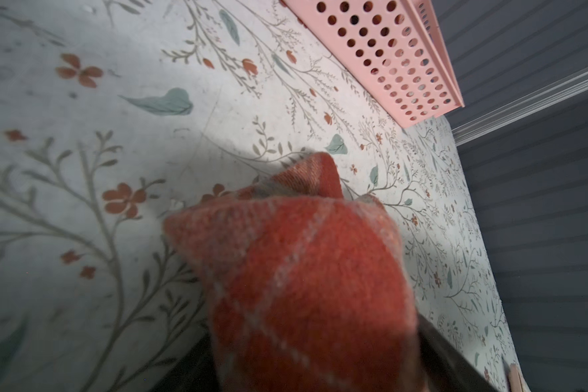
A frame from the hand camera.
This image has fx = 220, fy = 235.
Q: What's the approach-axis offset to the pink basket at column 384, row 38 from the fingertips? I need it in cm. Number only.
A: 20.6
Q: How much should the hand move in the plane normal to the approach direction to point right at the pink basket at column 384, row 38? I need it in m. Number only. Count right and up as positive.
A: (0.067, 0.122)
